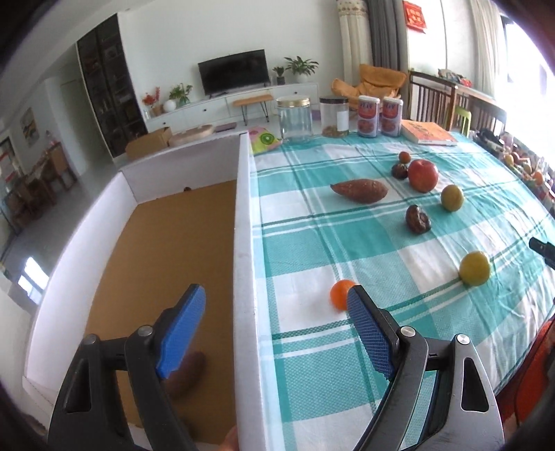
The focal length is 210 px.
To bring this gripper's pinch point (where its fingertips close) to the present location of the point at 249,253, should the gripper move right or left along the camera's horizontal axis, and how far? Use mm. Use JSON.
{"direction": "left", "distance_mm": 19}

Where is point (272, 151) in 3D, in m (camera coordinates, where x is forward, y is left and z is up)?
(0.523, 0.005, 0.200)

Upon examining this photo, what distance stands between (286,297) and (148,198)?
374 mm

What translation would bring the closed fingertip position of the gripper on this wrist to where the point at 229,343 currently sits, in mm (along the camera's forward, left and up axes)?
(71, 48, -86)

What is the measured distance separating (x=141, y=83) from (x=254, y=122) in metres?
1.774

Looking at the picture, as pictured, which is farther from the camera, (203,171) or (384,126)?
(384,126)

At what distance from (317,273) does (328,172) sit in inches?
9.61

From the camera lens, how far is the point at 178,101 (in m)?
2.271

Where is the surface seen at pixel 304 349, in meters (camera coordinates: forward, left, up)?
(0.195, -0.030, -0.123)

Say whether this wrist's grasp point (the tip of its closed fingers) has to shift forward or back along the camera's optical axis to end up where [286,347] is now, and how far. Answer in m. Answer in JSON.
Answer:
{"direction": "forward", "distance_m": 0.068}

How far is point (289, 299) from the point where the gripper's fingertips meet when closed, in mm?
119

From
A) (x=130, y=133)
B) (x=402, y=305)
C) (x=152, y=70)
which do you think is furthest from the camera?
(x=130, y=133)

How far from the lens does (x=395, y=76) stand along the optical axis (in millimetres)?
1577

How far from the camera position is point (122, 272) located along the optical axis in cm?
28.6

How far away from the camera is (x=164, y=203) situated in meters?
0.412

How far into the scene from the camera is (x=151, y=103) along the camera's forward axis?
7.215 ft

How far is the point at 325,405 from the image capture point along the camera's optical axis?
149 mm

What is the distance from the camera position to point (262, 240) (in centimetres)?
31.1

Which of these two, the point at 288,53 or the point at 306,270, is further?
the point at 288,53

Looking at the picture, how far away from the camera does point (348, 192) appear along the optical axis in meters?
0.338

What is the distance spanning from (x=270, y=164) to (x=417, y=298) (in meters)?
0.396

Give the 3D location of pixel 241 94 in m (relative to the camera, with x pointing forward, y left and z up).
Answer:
(2.281, 0.415, 1.686)

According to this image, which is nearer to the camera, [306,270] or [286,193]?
[306,270]

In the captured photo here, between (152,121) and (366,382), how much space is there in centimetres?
317.8

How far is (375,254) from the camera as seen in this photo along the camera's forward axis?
26.6cm

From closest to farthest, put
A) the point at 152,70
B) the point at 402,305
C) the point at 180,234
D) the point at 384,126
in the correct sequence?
1. the point at 402,305
2. the point at 180,234
3. the point at 384,126
4. the point at 152,70

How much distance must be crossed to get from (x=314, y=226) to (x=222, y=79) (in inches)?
109.90
